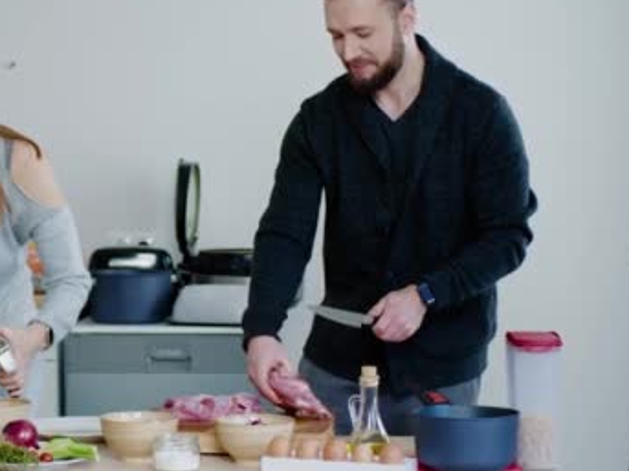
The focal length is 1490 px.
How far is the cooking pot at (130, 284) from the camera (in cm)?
385.2
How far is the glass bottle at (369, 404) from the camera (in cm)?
222.3
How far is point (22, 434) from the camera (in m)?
2.23
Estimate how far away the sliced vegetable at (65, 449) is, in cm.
221.1
